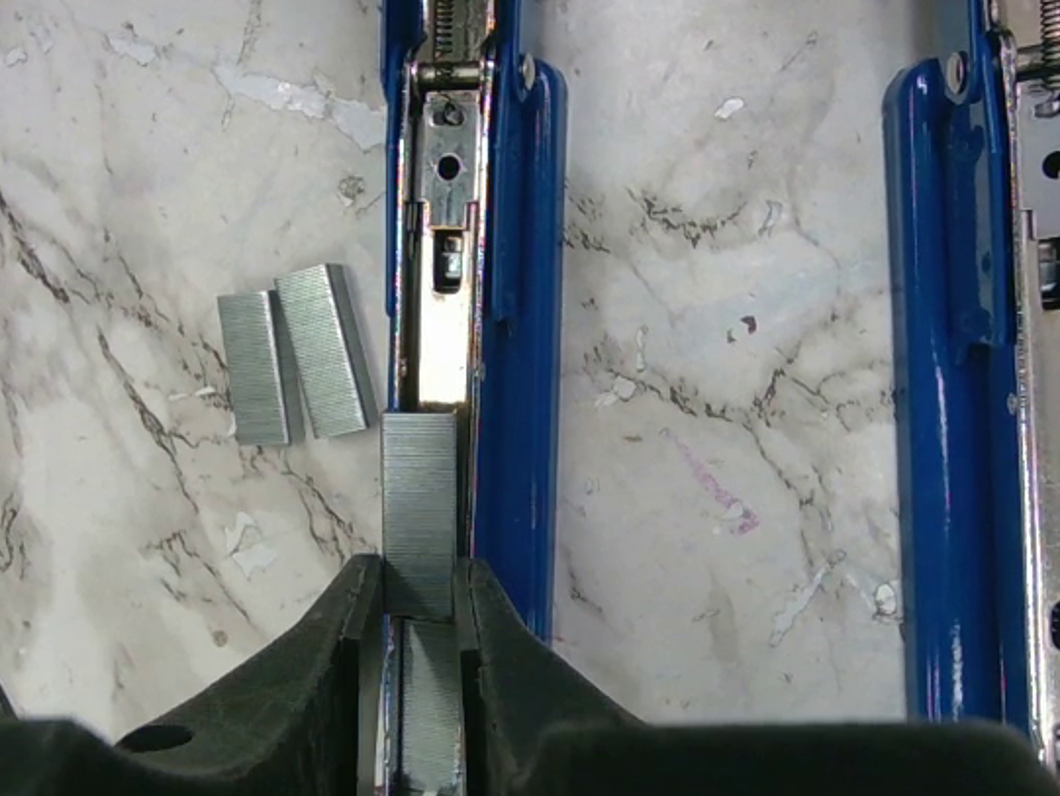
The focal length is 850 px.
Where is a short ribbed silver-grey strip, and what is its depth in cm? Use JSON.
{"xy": [320, 318], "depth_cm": 17.6}
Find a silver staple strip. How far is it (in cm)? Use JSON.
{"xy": [418, 432], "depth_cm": 14.4}
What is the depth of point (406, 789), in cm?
16.5
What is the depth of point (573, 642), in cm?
18.4
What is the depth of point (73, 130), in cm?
18.9
